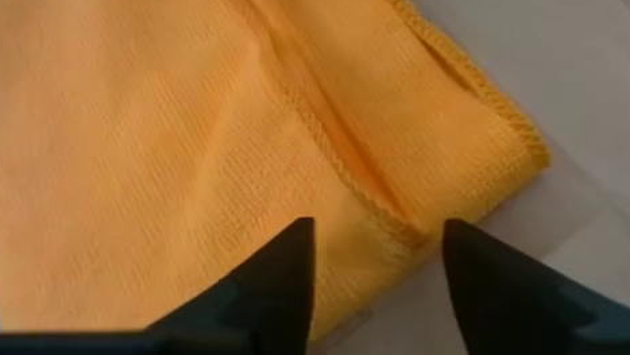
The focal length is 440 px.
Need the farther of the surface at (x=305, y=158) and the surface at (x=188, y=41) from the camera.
the surface at (x=188, y=41)

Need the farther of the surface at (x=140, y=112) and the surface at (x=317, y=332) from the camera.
the surface at (x=140, y=112)

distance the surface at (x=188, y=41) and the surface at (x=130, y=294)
0.083 m

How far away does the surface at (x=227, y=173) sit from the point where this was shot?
0.133 m

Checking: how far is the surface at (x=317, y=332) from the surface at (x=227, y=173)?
0.052 m

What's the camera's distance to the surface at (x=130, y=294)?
0.135 m

